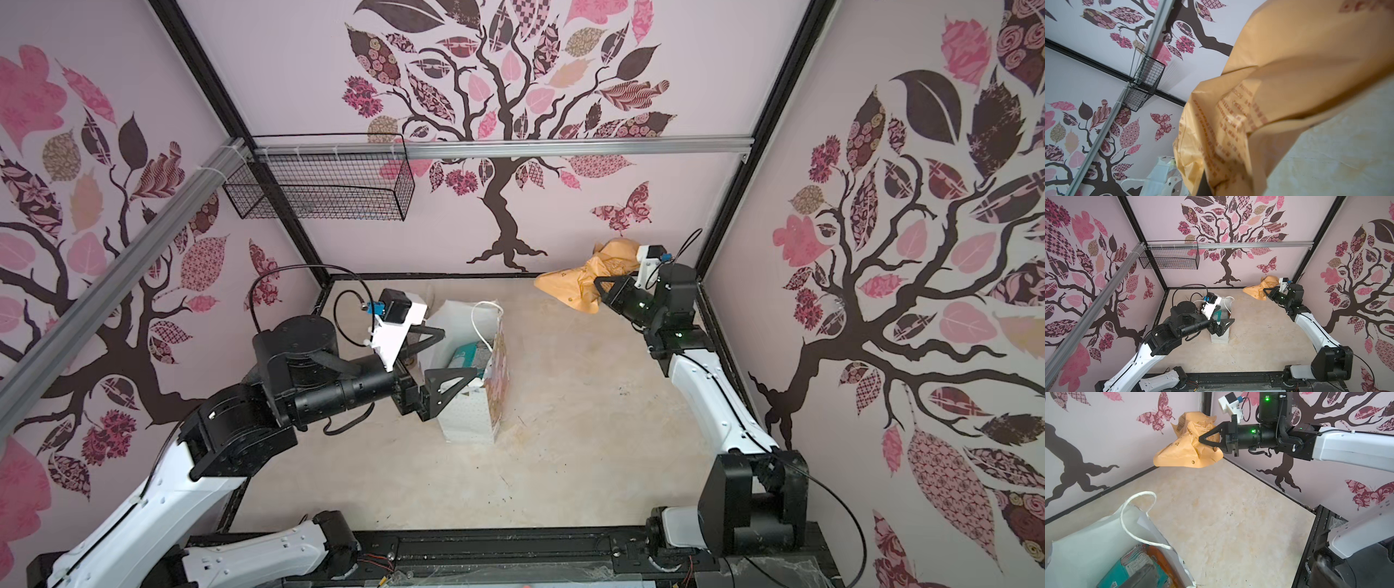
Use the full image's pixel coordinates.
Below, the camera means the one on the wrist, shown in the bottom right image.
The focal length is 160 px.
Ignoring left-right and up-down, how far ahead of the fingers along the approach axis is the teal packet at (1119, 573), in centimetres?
16.3
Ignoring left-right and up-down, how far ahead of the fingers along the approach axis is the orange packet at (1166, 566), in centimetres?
18.4
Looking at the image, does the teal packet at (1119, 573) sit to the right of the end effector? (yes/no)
No.
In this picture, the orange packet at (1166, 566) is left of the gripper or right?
left
